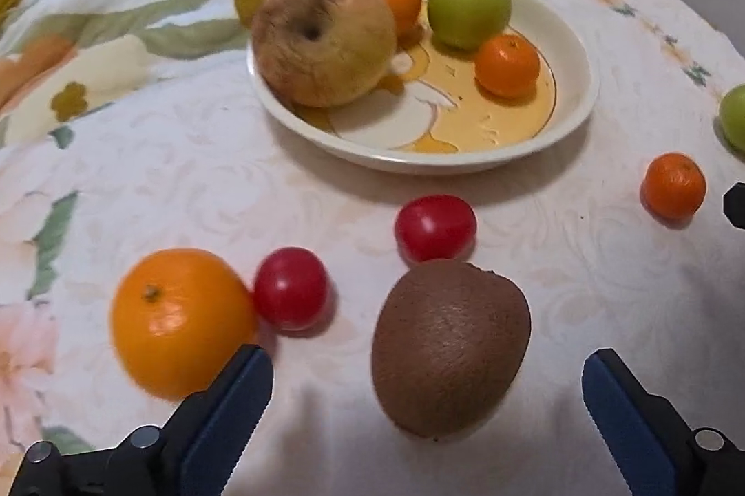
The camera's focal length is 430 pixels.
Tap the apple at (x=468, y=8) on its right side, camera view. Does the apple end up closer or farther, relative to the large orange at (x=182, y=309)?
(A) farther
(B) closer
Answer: B
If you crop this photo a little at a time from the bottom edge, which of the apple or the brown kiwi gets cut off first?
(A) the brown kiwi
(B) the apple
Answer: A
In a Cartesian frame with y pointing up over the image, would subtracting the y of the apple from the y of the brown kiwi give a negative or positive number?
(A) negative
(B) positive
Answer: A
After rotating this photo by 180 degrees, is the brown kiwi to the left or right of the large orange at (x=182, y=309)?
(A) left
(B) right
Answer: A
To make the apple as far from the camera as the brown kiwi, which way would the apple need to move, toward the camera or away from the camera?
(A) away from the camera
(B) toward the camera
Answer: B
